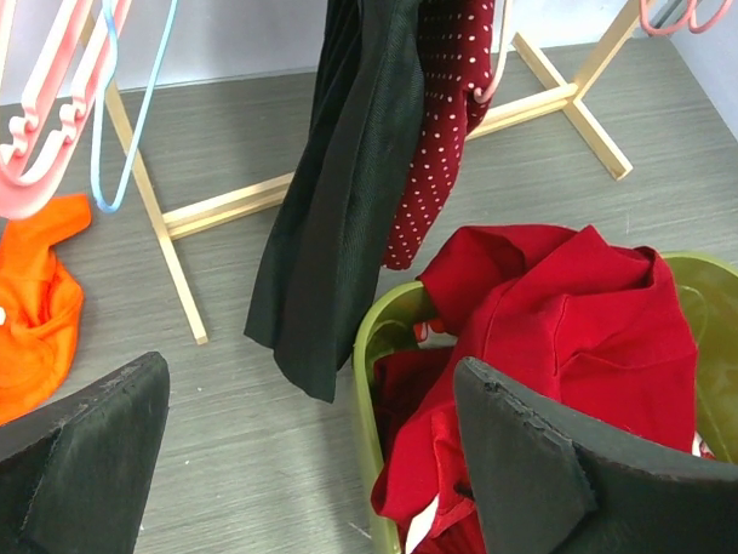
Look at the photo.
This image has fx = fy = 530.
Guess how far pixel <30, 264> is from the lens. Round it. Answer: 0.52 m.
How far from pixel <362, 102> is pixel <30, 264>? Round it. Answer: 0.45 m.
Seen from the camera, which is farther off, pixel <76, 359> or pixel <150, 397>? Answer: Pixel <76, 359>.
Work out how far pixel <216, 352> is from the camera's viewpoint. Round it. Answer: 0.55 m.
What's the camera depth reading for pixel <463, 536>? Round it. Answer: 0.46 m.
